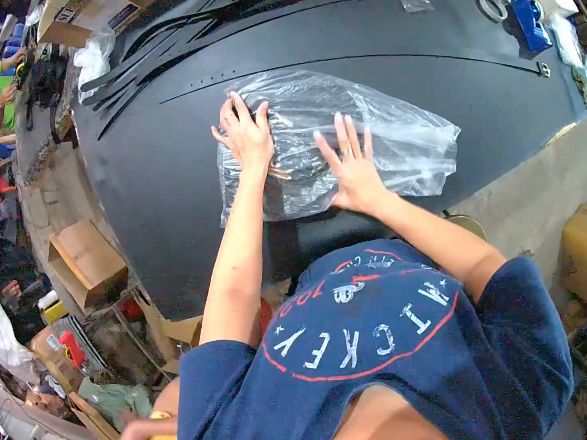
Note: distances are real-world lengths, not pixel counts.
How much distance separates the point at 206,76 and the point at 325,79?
252 mm

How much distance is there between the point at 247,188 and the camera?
1.256ft

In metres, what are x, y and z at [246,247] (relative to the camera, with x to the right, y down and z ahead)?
(-0.070, 0.041, 0.366)

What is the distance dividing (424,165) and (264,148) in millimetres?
301

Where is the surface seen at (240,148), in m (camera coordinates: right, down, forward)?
(-0.090, -0.122, 0.398)

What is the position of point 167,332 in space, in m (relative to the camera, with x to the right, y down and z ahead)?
(-0.784, 0.707, 1.268)

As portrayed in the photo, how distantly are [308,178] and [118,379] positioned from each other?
56.21 inches

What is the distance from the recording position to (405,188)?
0.43 m

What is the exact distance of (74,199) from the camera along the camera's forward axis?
1152mm

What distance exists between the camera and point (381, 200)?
0.38m

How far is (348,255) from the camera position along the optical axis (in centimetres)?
38.4

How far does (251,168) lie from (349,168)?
0.16m

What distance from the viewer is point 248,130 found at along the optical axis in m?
0.39

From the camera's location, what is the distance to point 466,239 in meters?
0.32

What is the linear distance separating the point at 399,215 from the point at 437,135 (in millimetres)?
191

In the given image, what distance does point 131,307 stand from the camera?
123.8 centimetres

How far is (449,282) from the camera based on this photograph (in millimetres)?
225
